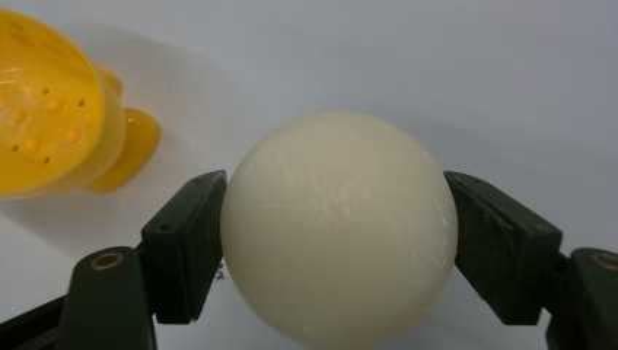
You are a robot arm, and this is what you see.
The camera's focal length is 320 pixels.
Does the camera see the spot at [477, 263] from a shorter distance than the spot at [489, 64]? Return a boolean.
Answer: True
camera to the spot at [388, 29] distance pls
Answer: 16.5 cm.
I need to know: is the spot at [368, 57] over 10 cm from the camera? Return a boolean.
Answer: True
Checking: how far is the spot at [502, 31] from my camera right now?
Answer: 15.5 cm.
